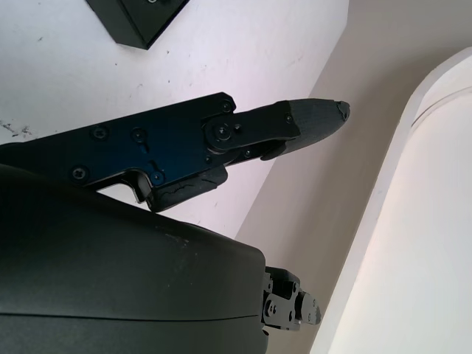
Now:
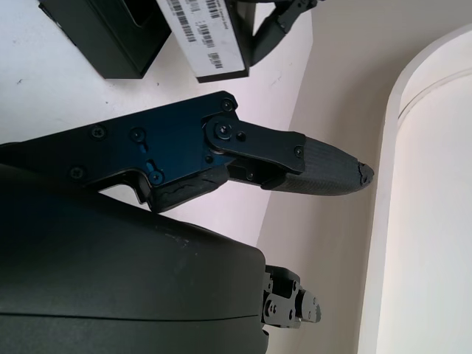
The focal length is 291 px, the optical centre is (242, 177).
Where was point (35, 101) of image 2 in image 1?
[50, 56]
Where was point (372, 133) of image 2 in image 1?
[387, 130]
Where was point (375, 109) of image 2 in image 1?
[396, 106]
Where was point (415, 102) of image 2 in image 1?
[438, 105]
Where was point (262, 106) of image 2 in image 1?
[275, 85]
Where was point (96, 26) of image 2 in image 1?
out of view
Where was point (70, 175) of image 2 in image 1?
on the gripper
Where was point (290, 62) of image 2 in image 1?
[316, 44]
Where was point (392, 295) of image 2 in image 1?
[366, 286]
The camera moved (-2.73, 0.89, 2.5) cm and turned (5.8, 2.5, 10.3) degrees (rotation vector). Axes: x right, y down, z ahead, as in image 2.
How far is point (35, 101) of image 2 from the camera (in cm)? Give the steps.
In image 1: (50, 56)
Lens distortion: small
Without the rotation = (50, 56) rotated by (-5.8, -2.5, -10.3) degrees = (21, 123)
Parallax in y = 123 - 101 = 22 px
Pixels from centre = 123 - 177 = -54 px
Depth = (focal length * move down - pixels from centre * move ahead) / parallax = (291 * 0.89 - (-54) * 2.5) / 22 = (258.99 - (-135)) / 22 = 393.99 / 22 = 17.9 cm
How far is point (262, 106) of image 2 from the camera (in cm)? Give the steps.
In image 1: (275, 85)
Lens distortion: small
Without the rotation = (275, 85) rotated by (-5.8, -2.5, -10.3) degrees = (248, 113)
Parallax in x = 248 - 262 = -14 px
Pixels from centre = 248 - 242 = 6 px
Depth = (focal length * move right - pixels from centre * move ahead) / parallax = (291 * (-2.73) - 6 * 2.5) / (-14) = (-794.43 - 15) / (-14) = -809.43 / (-14) = 57.8 cm
